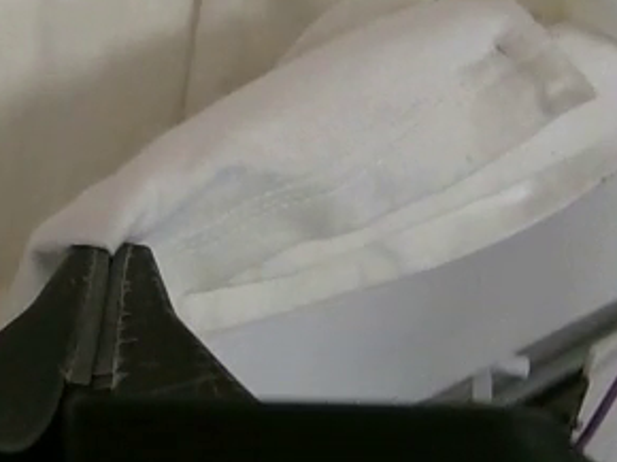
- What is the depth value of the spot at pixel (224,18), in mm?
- 272 mm
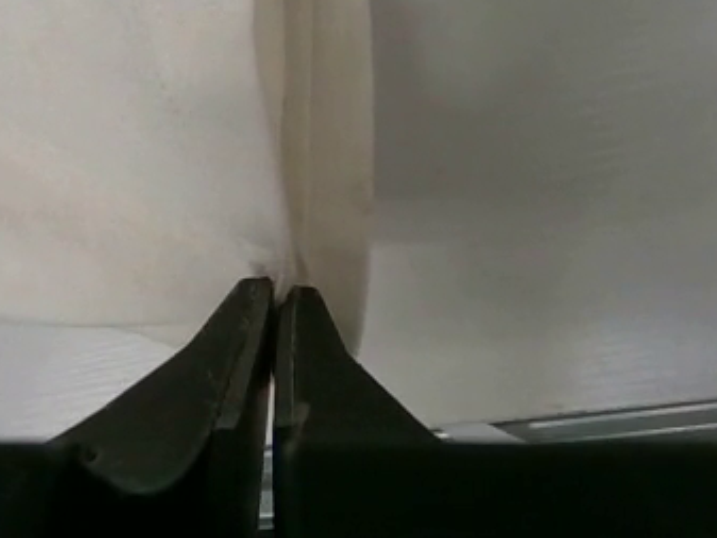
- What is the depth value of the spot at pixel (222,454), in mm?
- 74 mm
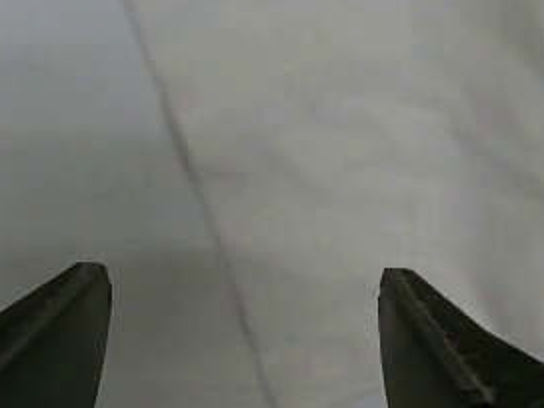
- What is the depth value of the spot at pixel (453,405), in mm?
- 93 mm
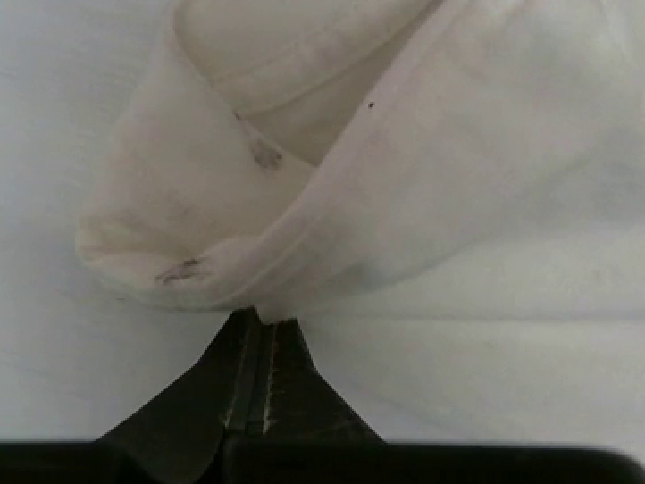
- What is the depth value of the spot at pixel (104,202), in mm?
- 153 mm
